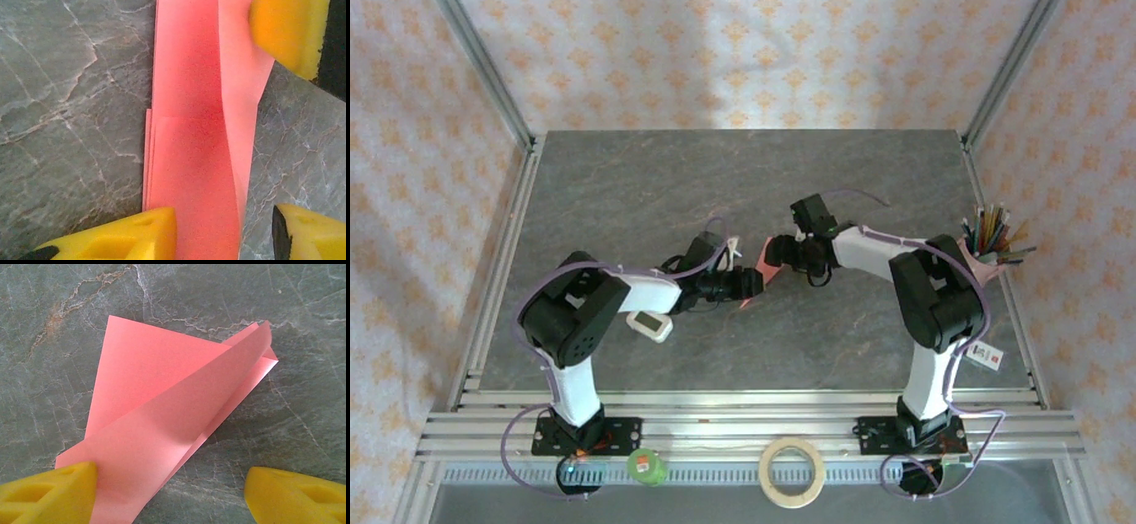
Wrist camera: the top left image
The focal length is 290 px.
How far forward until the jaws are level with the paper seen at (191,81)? 3 centimeters
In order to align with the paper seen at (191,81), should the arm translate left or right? left
